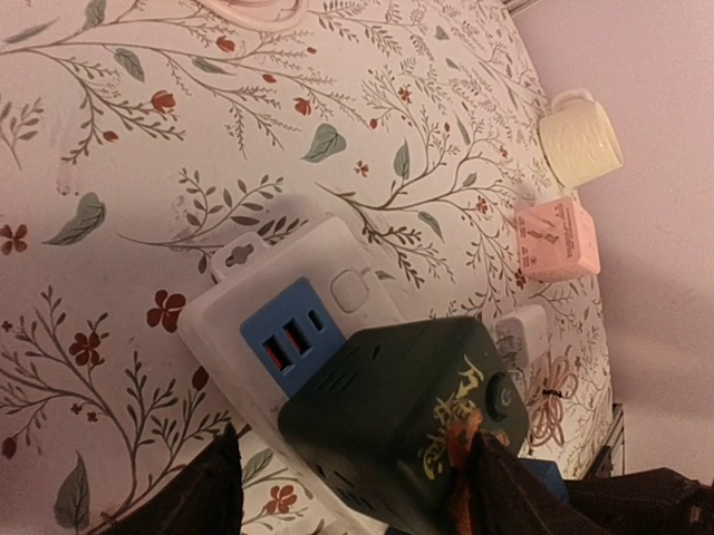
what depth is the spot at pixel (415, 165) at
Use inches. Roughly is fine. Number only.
10

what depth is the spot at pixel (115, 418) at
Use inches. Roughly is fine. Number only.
4

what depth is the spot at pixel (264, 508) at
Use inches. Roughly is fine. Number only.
5

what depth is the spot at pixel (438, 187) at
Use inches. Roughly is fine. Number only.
10

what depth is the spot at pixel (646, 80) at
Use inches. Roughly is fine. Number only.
16

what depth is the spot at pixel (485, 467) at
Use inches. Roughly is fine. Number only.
3

